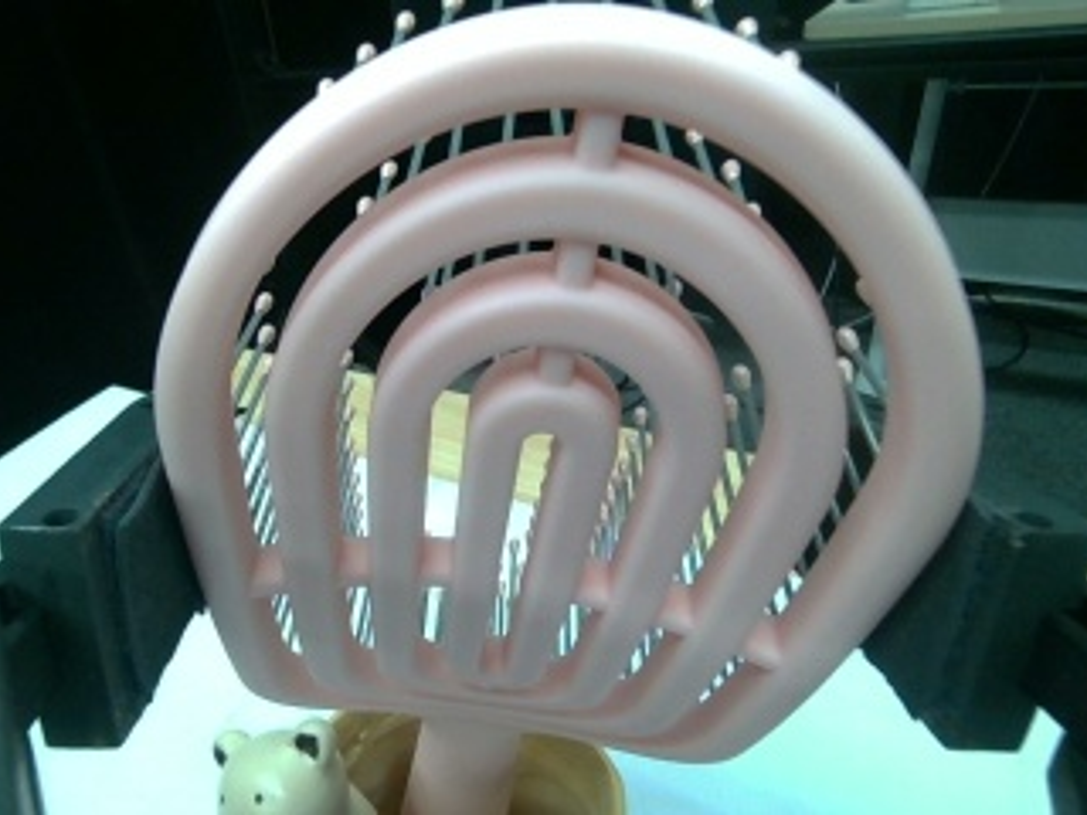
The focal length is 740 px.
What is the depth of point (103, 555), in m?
0.07
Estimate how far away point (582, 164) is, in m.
0.06
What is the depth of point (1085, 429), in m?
1.34
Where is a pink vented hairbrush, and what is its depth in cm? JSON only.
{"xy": [518, 229], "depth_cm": 6.5}
